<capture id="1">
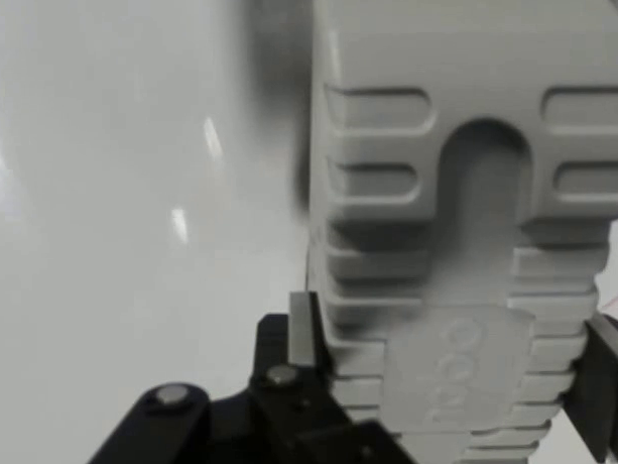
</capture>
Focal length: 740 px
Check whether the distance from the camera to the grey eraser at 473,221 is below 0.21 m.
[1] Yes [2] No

[1] Yes

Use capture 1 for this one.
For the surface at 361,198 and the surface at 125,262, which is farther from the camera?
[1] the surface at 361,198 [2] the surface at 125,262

[2] the surface at 125,262

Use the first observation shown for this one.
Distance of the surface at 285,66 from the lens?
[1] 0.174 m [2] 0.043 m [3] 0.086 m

[1] 0.174 m

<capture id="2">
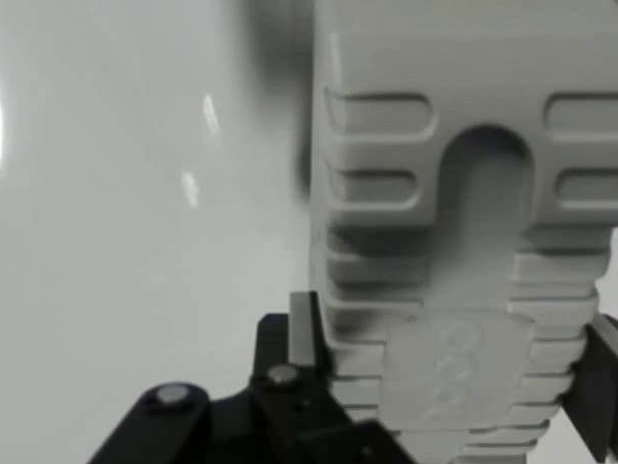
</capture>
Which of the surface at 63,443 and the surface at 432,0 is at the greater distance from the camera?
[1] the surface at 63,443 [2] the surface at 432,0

[1] the surface at 63,443

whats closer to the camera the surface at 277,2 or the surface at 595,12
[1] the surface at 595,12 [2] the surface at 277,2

[1] the surface at 595,12

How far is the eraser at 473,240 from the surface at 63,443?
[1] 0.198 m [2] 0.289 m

[1] 0.198 m

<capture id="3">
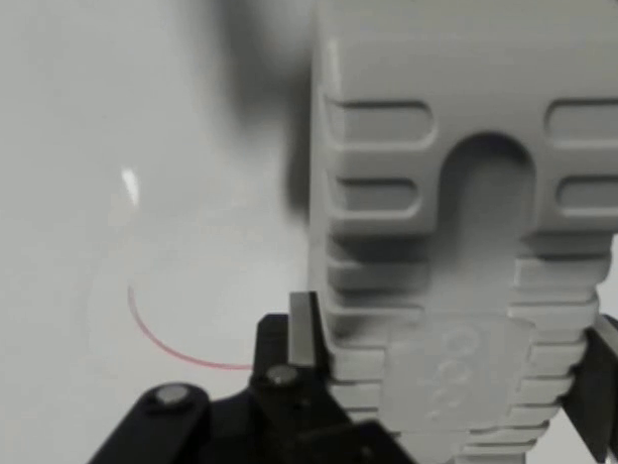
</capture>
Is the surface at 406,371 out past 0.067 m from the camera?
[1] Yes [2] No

[1] Yes

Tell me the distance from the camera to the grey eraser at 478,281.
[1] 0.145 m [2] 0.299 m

[1] 0.145 m

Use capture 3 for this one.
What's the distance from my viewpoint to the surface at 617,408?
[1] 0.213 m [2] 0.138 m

[2] 0.138 m

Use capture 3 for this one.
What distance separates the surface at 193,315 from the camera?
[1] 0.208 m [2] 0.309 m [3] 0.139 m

[1] 0.208 m

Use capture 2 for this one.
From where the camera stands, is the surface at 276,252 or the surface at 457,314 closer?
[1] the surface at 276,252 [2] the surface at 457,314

[2] the surface at 457,314

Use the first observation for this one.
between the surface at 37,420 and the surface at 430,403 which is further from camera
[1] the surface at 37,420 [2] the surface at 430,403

[1] the surface at 37,420

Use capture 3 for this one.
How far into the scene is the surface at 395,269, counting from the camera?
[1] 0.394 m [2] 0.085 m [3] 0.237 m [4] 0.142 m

[4] 0.142 m

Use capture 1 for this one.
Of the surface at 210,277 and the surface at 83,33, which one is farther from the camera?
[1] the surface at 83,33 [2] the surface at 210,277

[2] the surface at 210,277

